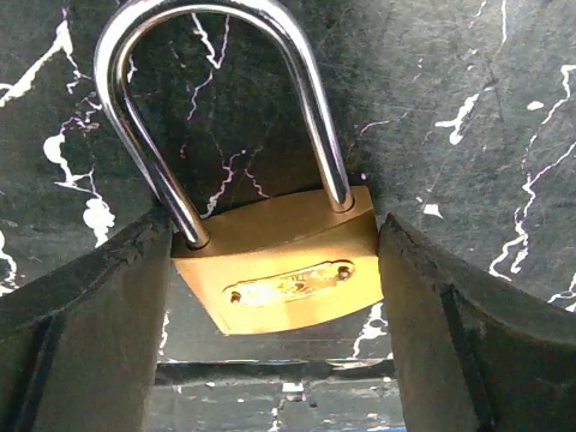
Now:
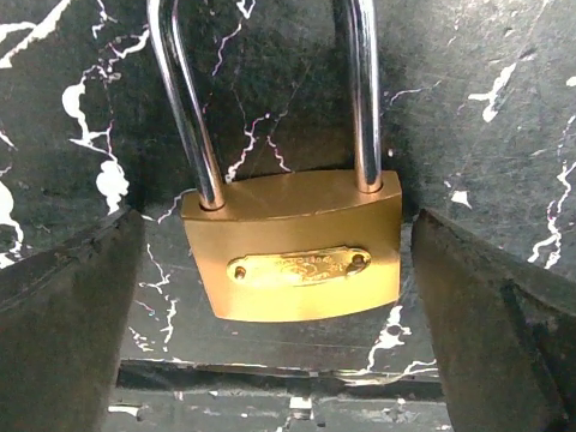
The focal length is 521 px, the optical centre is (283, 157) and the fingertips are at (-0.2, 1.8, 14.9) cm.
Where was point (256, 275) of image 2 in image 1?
[250, 297]
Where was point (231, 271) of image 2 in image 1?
[226, 297]
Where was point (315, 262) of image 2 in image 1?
[303, 279]
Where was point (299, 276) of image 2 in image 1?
[290, 293]
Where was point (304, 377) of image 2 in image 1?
[294, 363]
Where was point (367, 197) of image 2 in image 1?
[341, 216]
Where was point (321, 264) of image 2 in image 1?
[309, 280]
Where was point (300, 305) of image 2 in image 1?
[294, 316]
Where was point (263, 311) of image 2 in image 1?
[261, 325]
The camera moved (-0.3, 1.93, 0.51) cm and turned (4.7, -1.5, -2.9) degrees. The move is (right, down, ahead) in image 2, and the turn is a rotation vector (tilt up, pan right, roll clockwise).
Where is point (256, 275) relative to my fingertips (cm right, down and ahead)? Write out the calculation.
Same point in image 1: (250, 297)
Lens distortion: small
With the camera's turn undone = (250, 297) rotated by (-4.7, 1.5, 2.9) degrees = (255, 342)
Shift in y = 342 - 275 = 67 px
Pixels from centre = 342 - 157 = 185 px
Depth = (focal length * move down - pixels from centre * move ahead) / shift = (521 * 1.93 - 185 * 0.51) / 67 = (1005.53 - 94.35) / 67 = 911.18 / 67 = 13.6 cm
Right of the camera = (x - centre x) * depth / focal length = (256 - 283) * 13.6 / 521 = -0.7 cm
Down from the camera = (y - centre y) * depth / focal length = (275 - 157) * 13.6 / 521 = 3.1 cm
Offset = (right, down, depth) - fingertips = (-0.7, 3.1, 13.6) - (-0.2, 1.8, 14.9) = (-0.5, 1.3, -1.3) cm
Between the fingers? yes
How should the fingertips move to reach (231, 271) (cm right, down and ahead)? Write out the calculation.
Same point in image 1: (226, 297)
Lens distortion: small
With the camera's turn undone = (226, 297) rotated by (-4.7, 1.5, 2.9) degrees = (230, 341)
Shift in y = 341 - 271 = 70 px
Pixels from centre = 341 - 157 = 184 px
Depth = (focal length * move down - pixels from centre * move ahead) / shift = (521 * 1.93 - 184 * 0.51) / 70 = (1005.53 - 93.84) / 70 = 911.69 / 70 = 13.0 cm
Right of the camera = (x - centre x) * depth / focal length = (231 - 283) * 13.0 / 521 = -1.3 cm
Down from the camera = (y - centre y) * depth / focal length = (271 - 157) * 13.0 / 521 = 2.8 cm
Offset = (right, down, depth) - fingertips = (-1.3, 2.8, 13.0) - (-0.2, 1.8, 14.9) = (-1.1, 1.0, -1.9) cm
Between the fingers? yes
